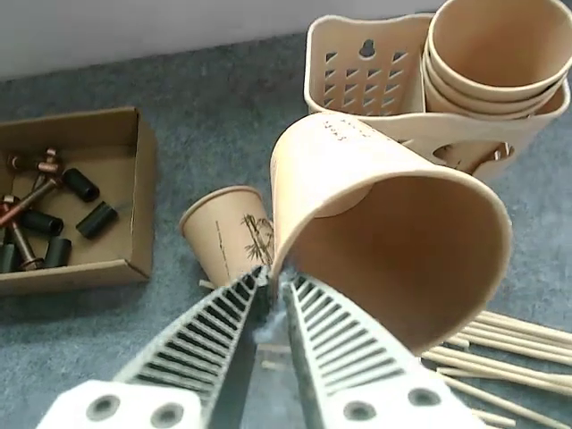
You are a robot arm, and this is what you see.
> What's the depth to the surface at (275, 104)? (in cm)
about 43.1 centimeters
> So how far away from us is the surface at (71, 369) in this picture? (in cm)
about 33.7 centimeters
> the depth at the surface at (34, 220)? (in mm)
about 375 millimeters
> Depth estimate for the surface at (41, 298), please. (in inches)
about 14.3 inches
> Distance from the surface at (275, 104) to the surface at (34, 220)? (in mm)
about 260 millimeters
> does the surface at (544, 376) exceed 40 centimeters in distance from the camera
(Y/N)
N
